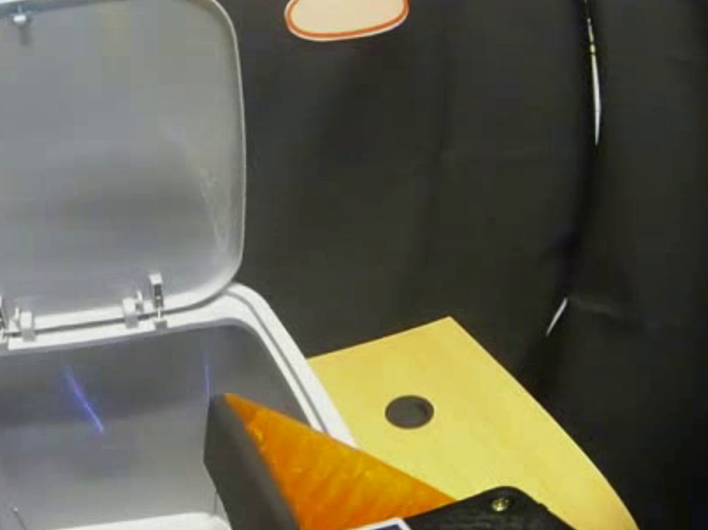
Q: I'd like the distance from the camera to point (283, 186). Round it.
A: 24 inches
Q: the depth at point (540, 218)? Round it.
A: 33 inches
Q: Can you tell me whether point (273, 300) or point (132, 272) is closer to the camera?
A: Point (132, 272)
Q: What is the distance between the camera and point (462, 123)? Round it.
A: 28 inches
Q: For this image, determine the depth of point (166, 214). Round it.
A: 11 inches
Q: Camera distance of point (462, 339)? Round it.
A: 29 inches
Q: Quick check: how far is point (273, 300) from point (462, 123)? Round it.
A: 14 inches
